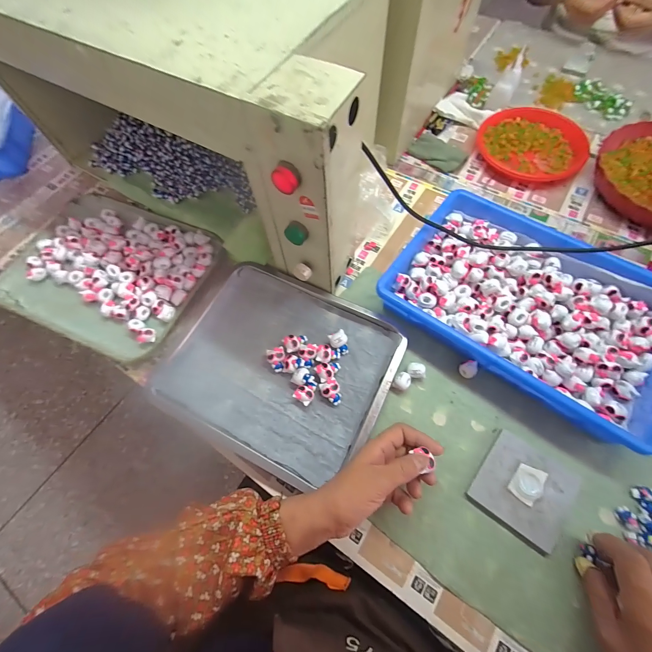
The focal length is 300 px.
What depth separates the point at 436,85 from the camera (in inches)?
23.82

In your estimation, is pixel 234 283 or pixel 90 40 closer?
pixel 90 40

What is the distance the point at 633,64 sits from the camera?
0.68 metres

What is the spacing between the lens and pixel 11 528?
101.2cm

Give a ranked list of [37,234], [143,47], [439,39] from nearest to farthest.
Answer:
[143,47]
[439,39]
[37,234]

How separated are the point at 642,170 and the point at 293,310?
667mm

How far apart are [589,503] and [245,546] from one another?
1.274ft

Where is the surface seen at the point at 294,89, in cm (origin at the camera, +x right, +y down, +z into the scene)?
(-2.8, -20.7, 26.5)

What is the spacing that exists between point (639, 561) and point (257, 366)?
0.45m

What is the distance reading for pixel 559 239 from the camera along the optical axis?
0.43 meters

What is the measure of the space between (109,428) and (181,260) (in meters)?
0.98

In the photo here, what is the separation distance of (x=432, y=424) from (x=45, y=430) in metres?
1.44

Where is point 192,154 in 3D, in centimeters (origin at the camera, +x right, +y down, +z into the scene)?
(-26.4, -33.9, 60.0)

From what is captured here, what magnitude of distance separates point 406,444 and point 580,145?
0.65 meters

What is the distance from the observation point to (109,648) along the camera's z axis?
0.23 metres

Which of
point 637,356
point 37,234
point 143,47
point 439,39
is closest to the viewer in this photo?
point 143,47

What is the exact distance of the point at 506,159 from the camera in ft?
1.92

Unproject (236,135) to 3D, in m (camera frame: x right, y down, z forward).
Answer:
(-0.089, -0.190, 0.301)

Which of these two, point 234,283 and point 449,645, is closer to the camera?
point 449,645

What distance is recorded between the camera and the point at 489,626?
1.044 feet

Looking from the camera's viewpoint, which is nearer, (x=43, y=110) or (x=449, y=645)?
(x=449, y=645)

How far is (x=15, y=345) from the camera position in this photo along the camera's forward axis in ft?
4.30

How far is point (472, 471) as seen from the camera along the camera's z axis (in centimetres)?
37.5
